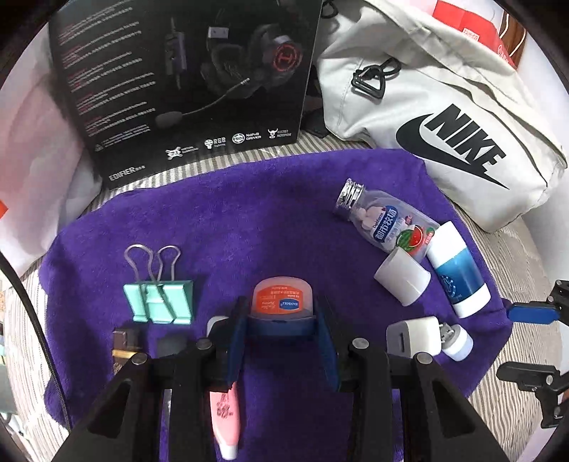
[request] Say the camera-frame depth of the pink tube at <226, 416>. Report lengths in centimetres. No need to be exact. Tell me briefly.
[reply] Depth: 9 cm.
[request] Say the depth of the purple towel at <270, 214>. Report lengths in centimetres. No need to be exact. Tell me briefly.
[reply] Depth: 16 cm.
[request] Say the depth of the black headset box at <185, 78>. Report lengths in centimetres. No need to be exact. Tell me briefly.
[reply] Depth: 12 cm.
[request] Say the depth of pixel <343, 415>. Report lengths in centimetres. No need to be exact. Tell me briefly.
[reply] Depth: 10 cm.
